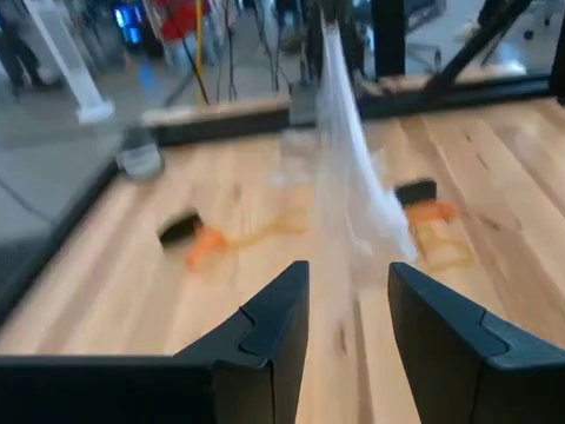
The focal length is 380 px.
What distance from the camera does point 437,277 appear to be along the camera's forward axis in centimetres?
34.5

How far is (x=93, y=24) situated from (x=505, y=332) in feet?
16.43

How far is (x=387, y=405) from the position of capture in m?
0.27

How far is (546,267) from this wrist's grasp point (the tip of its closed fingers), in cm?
31.4

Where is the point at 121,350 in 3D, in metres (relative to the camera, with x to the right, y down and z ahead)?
(-0.144, 0.125, 0.356)

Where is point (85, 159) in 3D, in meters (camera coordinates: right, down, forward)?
(-1.297, -0.346, 2.646)

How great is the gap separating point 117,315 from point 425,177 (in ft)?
1.26

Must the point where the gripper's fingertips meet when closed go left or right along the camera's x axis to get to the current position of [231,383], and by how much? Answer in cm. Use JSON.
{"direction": "left", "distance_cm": 2.5}

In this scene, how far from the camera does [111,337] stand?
0.37m

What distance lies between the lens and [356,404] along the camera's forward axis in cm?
27.1

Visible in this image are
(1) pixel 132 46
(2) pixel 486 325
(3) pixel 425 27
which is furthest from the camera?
(1) pixel 132 46

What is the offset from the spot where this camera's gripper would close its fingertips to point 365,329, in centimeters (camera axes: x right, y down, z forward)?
(5.1, 7.9, 21.1)

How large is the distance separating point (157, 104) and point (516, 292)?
3.38 metres

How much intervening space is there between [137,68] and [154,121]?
4069 millimetres

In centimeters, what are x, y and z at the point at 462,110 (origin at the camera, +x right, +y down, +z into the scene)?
(29.3, -16.6, 59.8)

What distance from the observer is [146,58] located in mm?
4465

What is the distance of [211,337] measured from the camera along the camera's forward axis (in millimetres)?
65

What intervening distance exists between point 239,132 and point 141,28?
4.03 m

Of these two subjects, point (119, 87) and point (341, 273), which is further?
point (119, 87)

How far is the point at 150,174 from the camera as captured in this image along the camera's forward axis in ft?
2.02

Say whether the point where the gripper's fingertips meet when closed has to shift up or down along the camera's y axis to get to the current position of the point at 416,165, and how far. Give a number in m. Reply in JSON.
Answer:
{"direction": "up", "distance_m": 0.083}

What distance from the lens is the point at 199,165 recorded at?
2.020 feet

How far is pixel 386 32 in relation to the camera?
0.90 meters

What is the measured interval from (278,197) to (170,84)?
3.54 meters

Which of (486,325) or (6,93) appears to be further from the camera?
(6,93)

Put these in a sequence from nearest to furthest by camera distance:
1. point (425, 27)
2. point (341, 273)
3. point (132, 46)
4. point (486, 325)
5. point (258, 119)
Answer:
point (486, 325), point (341, 273), point (258, 119), point (425, 27), point (132, 46)
